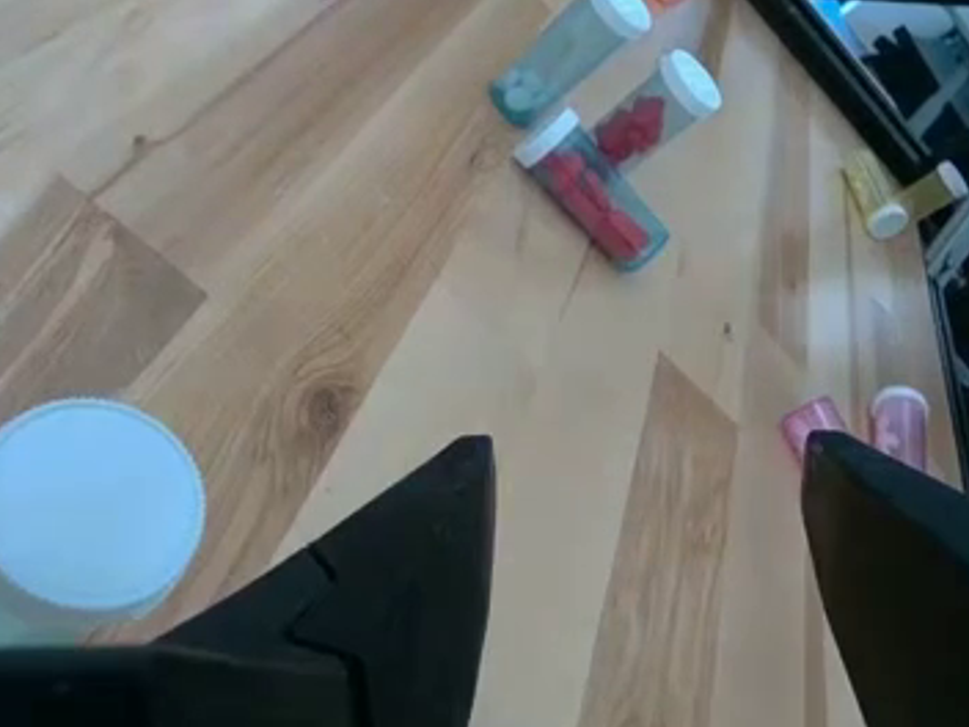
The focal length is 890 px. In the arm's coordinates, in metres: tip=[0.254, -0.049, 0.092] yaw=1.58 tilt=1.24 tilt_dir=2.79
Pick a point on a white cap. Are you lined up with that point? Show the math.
White cap: pixel (78, 494)
Going straight down, the gripper lands at: (224, 693)
Offset right in the picture ~ -0.050 m
Offset up in the picture ~ -0.006 m (as if seen from straight overhead; perspective puts the point's pixel above the landing spot)
Picture right, in the arm's axes = (cos(yaw), sin(yaw)) = (cos(1.58), sin(1.58)) = (-0.009, 1.000)
Picture up, in the arm's axes = (-sin(yaw), cos(yaw)) = (-1.000, -0.009)
Move = offset right * picture right + offset up * picture up = -0.050 * (-0.009, 1.000) + (-0.006) * (-1.000, -0.009) = (0.006, -0.050) m
Goal = tip + move = (0.254, -0.049) + (0.006, -0.050) = (0.260, -0.099) m
Length of the move = sqrt(0.006**2 + (-0.050)**2) = 0.050 m
Lined up (within 0.02 m)? 0.050 >= 0.02, so no
